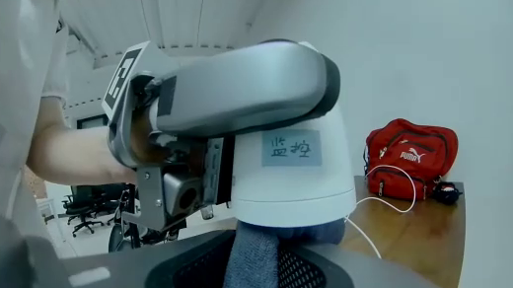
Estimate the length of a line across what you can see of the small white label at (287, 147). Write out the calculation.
True size ≈ 2.7 cm
Edges: (262, 147), (321, 147)
Size in pixels = 321 - 262 = 59 px
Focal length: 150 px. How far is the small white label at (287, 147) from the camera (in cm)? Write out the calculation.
Distance from the camera = focal length * true size / size in pixels = 150 * 2.7 / 59 = 6.9 cm
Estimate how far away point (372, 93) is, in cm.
65.9
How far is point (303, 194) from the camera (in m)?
0.063
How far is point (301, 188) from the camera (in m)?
0.064
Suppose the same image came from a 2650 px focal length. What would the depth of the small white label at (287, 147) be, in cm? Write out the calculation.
Distance from the camera = focal length * true size / size in pixels = 2650 * 2.7 / 59 = 121.3 cm
